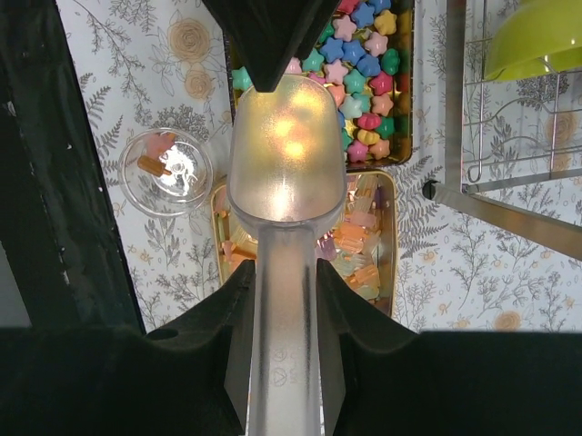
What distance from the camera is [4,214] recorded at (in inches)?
14.73

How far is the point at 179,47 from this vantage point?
0.348 metres

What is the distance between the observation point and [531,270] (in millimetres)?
466

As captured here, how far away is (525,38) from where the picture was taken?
27.8 cm

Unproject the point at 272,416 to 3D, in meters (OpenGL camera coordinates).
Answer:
(-0.006, -0.066, -0.120)

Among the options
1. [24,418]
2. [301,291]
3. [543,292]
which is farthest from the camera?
[543,292]

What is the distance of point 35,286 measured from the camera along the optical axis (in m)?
0.400

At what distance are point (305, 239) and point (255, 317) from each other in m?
0.036

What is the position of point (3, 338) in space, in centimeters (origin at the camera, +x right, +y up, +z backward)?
(-2.8, -1.1, -3.4)

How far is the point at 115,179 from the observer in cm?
37.6

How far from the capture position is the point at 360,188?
1.296 feet

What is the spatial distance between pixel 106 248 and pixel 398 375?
0.419 meters

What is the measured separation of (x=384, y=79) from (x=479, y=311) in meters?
0.328

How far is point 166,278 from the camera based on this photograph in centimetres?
41.4

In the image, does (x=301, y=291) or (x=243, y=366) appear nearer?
(x=243, y=366)

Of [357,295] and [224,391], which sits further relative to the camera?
[357,295]

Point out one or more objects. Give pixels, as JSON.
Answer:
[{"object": "small clear glass bowl", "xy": [173, 171]}, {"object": "clear plastic scoop", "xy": [282, 173]}]

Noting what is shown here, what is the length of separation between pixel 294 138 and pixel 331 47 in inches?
9.25
